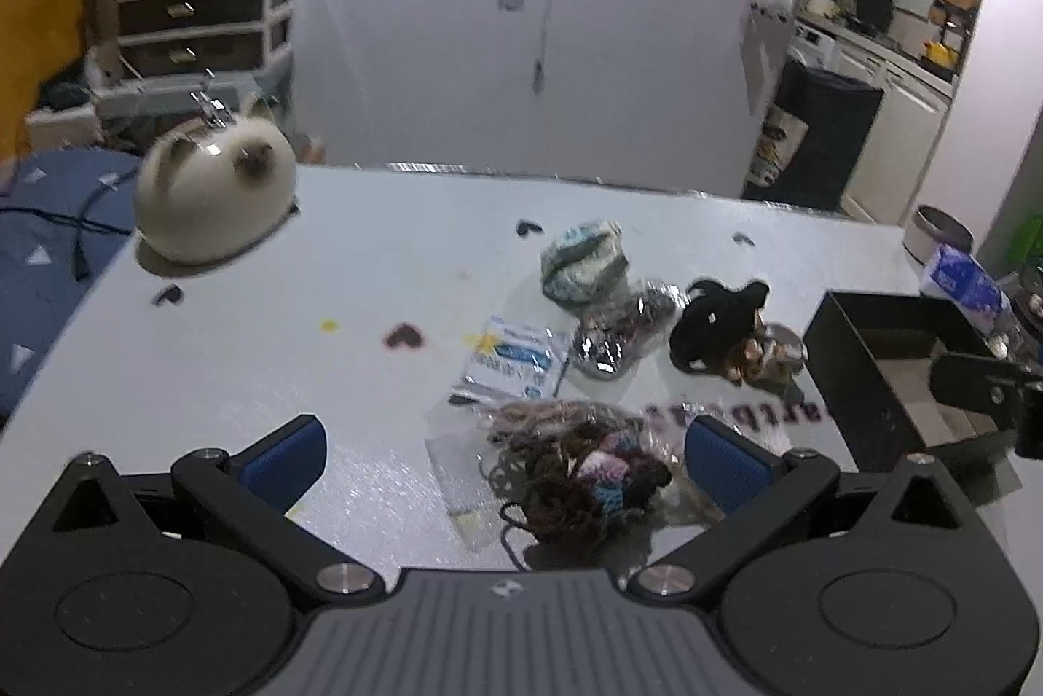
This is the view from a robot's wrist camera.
Along the viewing direction, how far away is the black scrunchie, in meters? Format: JSON -> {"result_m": 0.415}
The rolled green-white cloth less wide than 0.18m? Format: JSON -> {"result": true}
How much distance lies between the silvery foil pack at (620, 334) and the rolled green-white cloth at (584, 262), point to point, in meters? Format: JSON -> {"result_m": 0.078}
How far is the black scrunchie at (715, 323) from the cream cat-shaped plush at (213, 192), in meters? Format: JSON -> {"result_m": 0.440}
